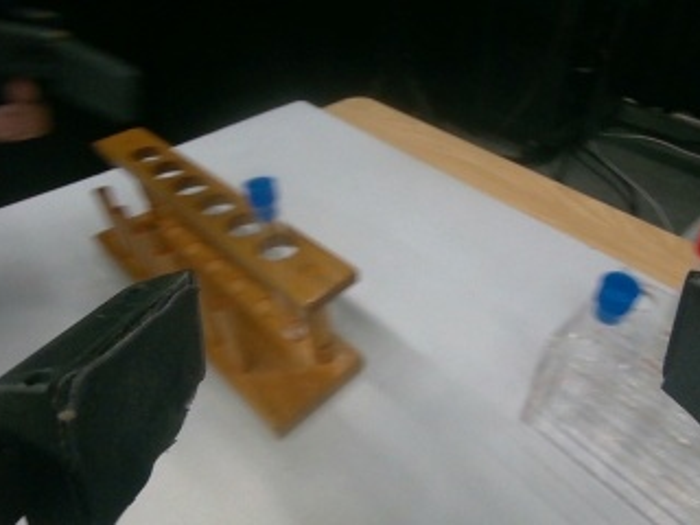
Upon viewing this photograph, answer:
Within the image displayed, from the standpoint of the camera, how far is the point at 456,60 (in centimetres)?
151.9

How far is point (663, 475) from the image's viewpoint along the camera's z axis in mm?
230

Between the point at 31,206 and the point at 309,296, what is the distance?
14.10 inches

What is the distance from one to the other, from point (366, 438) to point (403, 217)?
0.685 ft

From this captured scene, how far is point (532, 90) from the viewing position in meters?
1.444

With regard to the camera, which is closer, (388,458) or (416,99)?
(388,458)

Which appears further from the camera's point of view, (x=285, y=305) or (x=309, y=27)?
(x=309, y=27)

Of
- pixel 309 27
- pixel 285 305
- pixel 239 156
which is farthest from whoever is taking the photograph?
pixel 309 27

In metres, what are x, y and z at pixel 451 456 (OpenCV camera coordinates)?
(0.056, 0.106, 0.256)

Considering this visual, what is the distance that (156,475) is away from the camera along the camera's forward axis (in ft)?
0.853

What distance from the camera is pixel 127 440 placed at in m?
0.069

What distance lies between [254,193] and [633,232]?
35.4 centimetres

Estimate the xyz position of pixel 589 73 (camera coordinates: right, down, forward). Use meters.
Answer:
(0.769, -0.608, 1.466)

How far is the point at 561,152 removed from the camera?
1.630 meters

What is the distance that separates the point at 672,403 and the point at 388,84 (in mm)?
1527

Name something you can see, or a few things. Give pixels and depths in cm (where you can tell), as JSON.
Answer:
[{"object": "clear rack", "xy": [622, 412]}, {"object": "blue-capped vial", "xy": [617, 296], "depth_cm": 18.3}, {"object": "wooden rack", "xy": [239, 289], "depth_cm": 34.1}]

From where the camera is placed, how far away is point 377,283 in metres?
0.360

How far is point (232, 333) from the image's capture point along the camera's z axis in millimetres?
266
